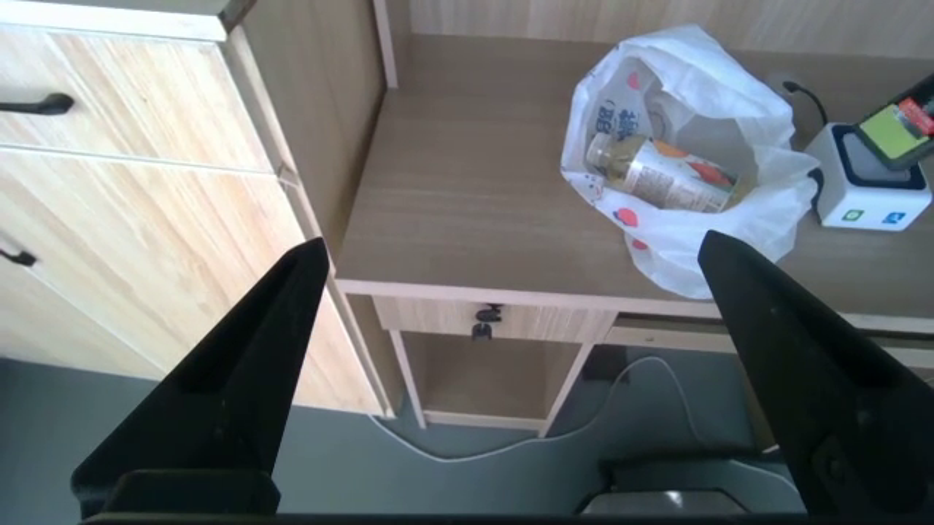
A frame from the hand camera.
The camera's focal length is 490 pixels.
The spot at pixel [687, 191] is 5.2 centimeters above the work surface.
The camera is 44.0 centimeters above the work surface.
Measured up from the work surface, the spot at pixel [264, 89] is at 18.9 centimeters.
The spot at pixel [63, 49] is 22.1 centimeters above the work surface.
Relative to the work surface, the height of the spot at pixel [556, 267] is 0.0 centimeters.
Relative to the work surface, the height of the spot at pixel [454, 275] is 0.0 centimeters.
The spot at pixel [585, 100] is 9.2 centimeters above the work surface.
